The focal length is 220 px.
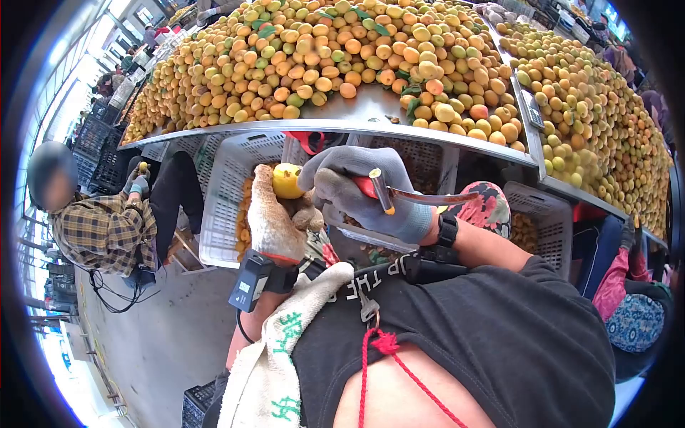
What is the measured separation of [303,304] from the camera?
0.713ft

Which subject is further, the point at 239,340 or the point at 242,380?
the point at 239,340

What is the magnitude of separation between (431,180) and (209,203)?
917mm

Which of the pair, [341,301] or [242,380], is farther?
[341,301]

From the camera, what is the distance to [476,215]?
1.218 feet

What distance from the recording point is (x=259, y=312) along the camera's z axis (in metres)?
0.245

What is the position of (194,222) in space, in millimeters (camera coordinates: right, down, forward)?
(-739, 22, 851)

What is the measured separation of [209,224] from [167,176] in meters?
0.286

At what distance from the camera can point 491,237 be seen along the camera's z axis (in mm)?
242

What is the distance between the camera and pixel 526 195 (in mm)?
607

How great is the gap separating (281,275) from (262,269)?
0.044 meters

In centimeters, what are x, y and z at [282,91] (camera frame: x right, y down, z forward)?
(-19.6, -36.4, 53.6)

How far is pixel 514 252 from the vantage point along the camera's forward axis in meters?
0.231

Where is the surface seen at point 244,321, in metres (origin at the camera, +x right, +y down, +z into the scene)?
(-0.140, 0.138, 0.244)

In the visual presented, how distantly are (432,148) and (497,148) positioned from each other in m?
0.528

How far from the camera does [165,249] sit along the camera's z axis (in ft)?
2.133

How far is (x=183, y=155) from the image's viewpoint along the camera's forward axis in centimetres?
72.1

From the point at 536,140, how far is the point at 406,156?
60.1 centimetres

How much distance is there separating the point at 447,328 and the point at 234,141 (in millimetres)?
992

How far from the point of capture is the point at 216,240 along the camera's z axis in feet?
2.538
